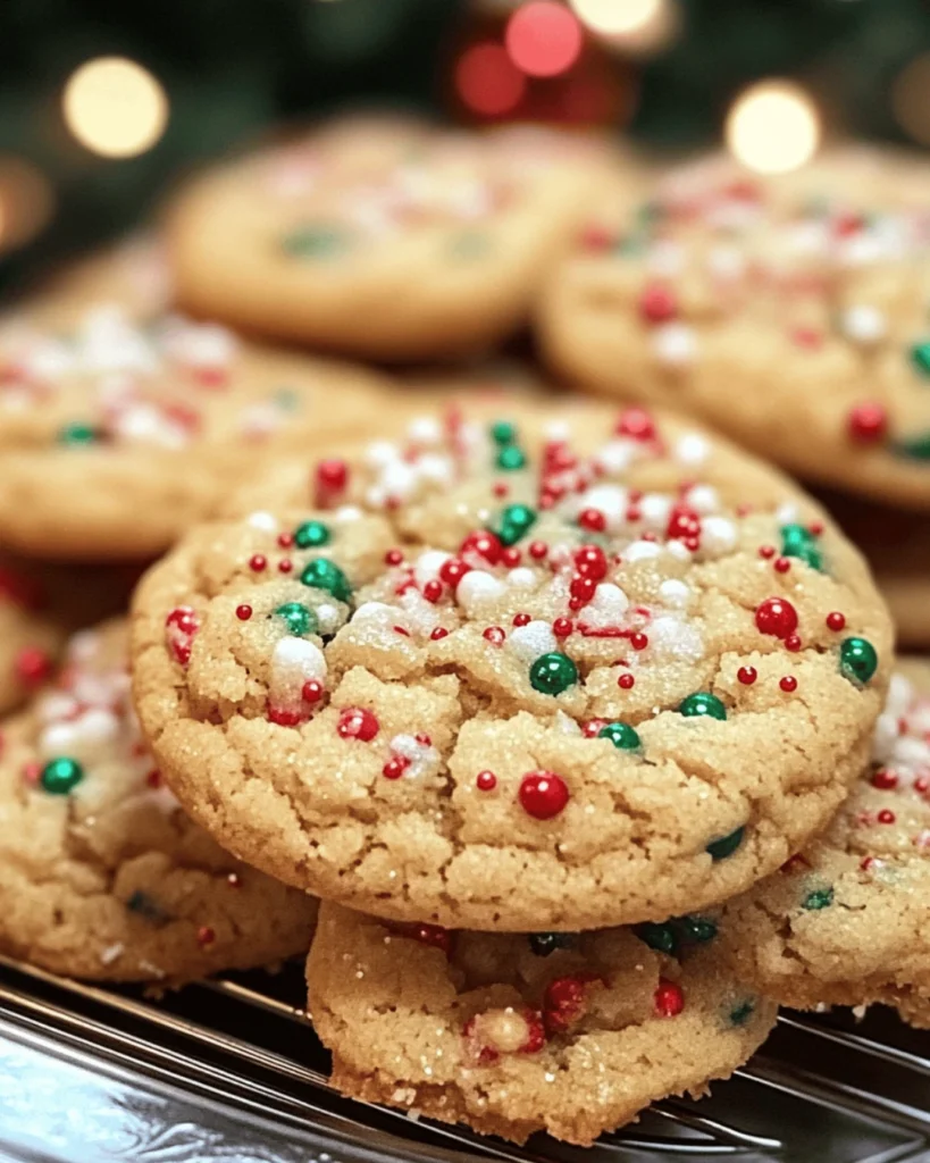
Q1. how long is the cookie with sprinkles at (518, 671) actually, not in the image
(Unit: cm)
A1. 7.4 cm.

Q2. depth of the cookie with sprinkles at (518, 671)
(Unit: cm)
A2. 18.3 cm.

